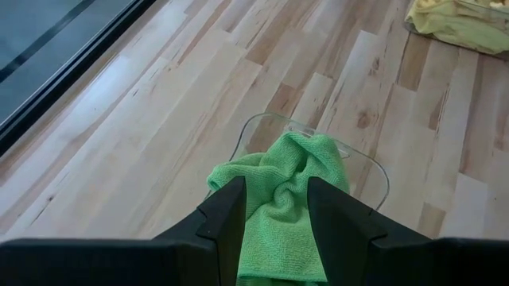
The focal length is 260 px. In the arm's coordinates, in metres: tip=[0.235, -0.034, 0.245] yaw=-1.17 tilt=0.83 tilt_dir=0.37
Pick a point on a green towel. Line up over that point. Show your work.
Green towel: pixel (280, 257)
Going straight down, the gripper lands at: (263, 238)
Offset right in the picture ≈ 0.015 m
Offset up in the picture ≈ -0.017 m
Picture right, in the arm's axes = (cos(yaw), sin(yaw)) = (cos(-1.17), sin(-1.17)) = (0.390, -0.921)
Picture up, in the arm's axes = (-sin(yaw), cos(yaw)) = (0.921, 0.390)
Move = offset right × picture right + offset up × picture up = 0.015 × (0.390, -0.921) + (-0.017) × (0.921, 0.390) = (-0.010, -0.020) m
New position = tip + move = (0.235, -0.034) + (-0.010, -0.020) = (0.225, -0.054) m
Distance to move = √((-0.010)² + (-0.020)²) = 0.022 m
Lined up already (within 0.02 m)? 0.022 ≥ 0.02, so no
